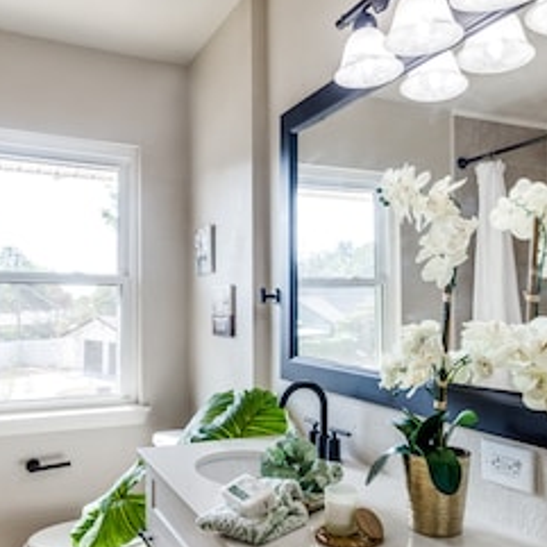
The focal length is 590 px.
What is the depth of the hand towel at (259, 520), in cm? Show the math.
Edges: (202, 529), (299, 486)
Physical span ≈ 19.7 cm
Span in the image = √((299 - 202)² + (529 - 486)²) = 106 px
Depth = focal length × physical span / span in the image = 590 × 19.7 / 106 = 109.7 cm
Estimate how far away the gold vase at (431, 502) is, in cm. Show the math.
Edges: (424, 458), (424, 537)
Physical span ≈ 14.5 cm
Span in the image = 537 - 458 = 79 px
Depth = focal length × physical span / span in the image = 590 × 14.5 / 79 = 108.3 cm
